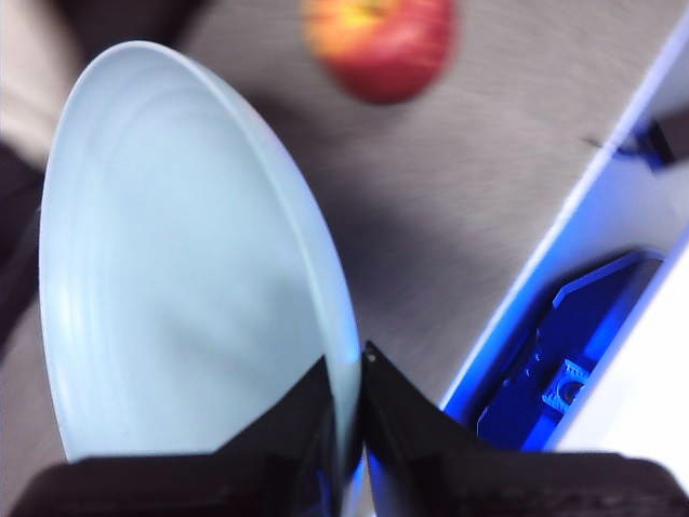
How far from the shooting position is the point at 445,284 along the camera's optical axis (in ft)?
0.819

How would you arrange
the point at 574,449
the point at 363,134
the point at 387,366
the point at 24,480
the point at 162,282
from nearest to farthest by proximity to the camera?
1. the point at 387,366
2. the point at 162,282
3. the point at 574,449
4. the point at 363,134
5. the point at 24,480

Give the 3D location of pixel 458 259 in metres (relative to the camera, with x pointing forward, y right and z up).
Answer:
(0.250, 0.058, 0.000)

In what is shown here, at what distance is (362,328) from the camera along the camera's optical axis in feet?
0.844

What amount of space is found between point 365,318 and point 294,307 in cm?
10.9

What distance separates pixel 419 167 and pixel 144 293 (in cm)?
14.9

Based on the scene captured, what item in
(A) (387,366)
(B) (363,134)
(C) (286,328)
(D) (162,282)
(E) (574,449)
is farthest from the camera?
(B) (363,134)

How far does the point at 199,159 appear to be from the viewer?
0.168 m

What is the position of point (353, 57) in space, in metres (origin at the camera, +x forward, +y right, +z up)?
(0.239, 0.004, 0.097)

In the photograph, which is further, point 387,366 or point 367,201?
point 367,201

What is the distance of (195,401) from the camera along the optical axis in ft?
0.634

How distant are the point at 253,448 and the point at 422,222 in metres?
0.191

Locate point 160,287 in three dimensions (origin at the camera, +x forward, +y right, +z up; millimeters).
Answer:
(205, -76, -12)

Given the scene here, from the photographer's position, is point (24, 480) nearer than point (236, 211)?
No

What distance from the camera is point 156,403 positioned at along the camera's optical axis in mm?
206

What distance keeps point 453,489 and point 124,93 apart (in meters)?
0.173

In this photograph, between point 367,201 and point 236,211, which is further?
point 367,201

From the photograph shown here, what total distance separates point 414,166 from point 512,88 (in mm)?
63

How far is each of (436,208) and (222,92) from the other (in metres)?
0.159

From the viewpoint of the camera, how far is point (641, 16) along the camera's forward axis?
237 millimetres

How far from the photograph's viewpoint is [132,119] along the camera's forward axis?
182 millimetres

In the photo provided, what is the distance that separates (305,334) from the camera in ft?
0.494

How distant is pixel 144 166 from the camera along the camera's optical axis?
0.625 feet
